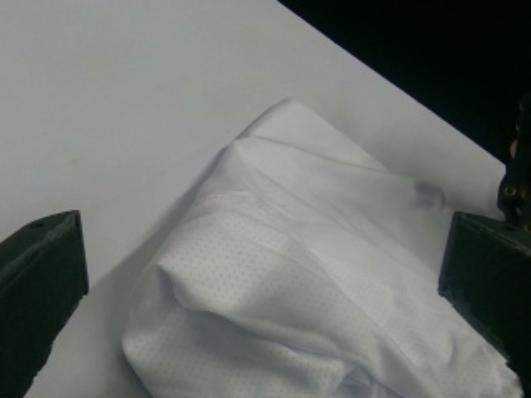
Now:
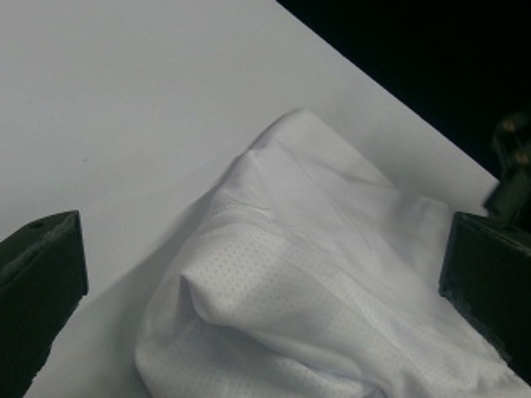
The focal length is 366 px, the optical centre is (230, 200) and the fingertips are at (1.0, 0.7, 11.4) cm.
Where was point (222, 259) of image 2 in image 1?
[198, 248]
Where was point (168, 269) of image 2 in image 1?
[151, 260]
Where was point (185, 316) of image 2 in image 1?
[169, 304]
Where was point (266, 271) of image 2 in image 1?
[241, 257]
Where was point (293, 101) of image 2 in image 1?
[282, 92]
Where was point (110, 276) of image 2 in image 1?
[100, 270]
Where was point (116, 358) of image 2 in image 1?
[107, 348]
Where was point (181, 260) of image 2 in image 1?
[161, 252]
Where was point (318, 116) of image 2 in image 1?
[306, 105]
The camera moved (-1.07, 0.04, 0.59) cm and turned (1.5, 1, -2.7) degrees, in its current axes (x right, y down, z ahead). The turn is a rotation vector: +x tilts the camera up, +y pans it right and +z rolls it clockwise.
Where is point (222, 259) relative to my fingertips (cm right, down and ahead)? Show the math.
Match in image 1: (198, 248)
Lens distortion: small
With the camera's turn undone = (198, 248) rotated by (-1.5, -1, 2.7) degrees = (189, 256)
Shift in x = 189 - 222 = -33 px
Pixels from centre = 189 - 230 = -41 px
Depth = (focal length × move right - pixels from centre × move ahead) / shift = (366 × (-1.07) - (-41) × 0.59) / (-33) = (-391.62 - (-24.19)) / (-33) = -367.43 / (-33) = 11.1 cm
Right of the camera = (x - centre x) × depth / focal length = (222 - 230) × 11.1 / 366 = -0.2 cm
Down from the camera = (y - centre y) × depth / focal length = (259 - 200) × 11.1 / 366 = 1.8 cm
From the fingertips = (right, down, depth) - fingertips = (-0.2, 1.8, 11.1) - (1.0, 0.7, 11.4) = (-1.2, 1.1, -0.3) cm
Between the fingers? yes
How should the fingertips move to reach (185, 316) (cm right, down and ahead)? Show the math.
Match in image 1: (169, 304)
Lens distortion: small
With the camera's turn undone = (169, 304) rotated by (-1.5, -1, 2.7) degrees = (157, 312)
Shift in x = 157 - 185 = -28 px
Pixels from centre = 157 - 230 = -73 px
Depth = (focal length × move right - pixels from centre × move ahead) / shift = (366 × (-1.07) - (-73) × 0.59) / (-28) = (-391.62 - (-43.07)) / (-28) = -348.55 / (-28) = 12.4 cm
Right of the camera = (x - centre x) × depth / focal length = (185 - 230) × 12.4 / 366 = -1.5 cm
Down from the camera = (y - centre y) × depth / focal length = (316 - 200) × 12.4 / 366 = 3.9 cm
From the fingertips = (right, down, depth) - fingertips = (-1.5, 3.9, 12.4) - (1.0, 0.7, 11.4) = (-2.5, 3.2, 1.0) cm
Between the fingers? no
